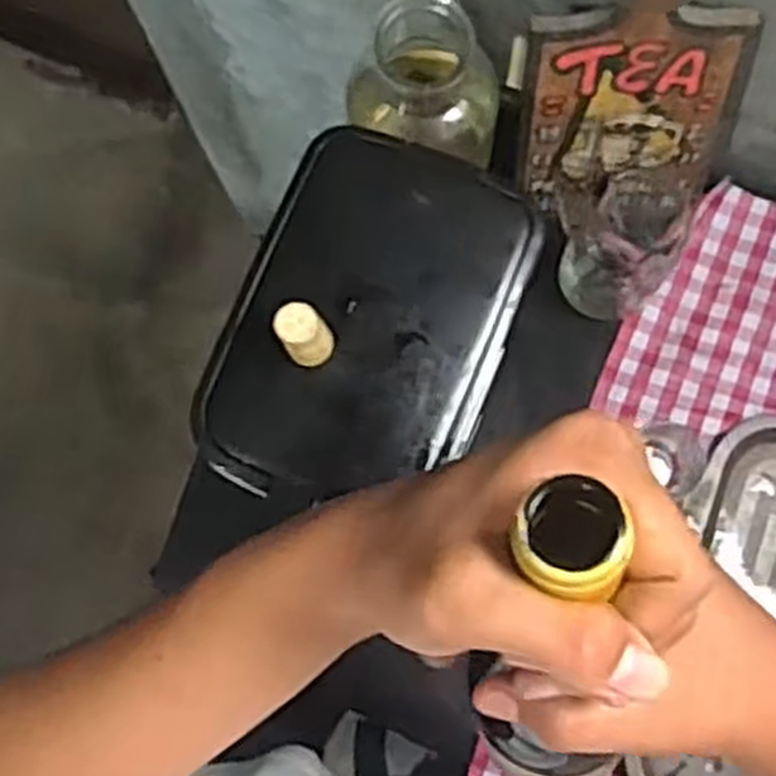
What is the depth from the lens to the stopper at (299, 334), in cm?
48.7
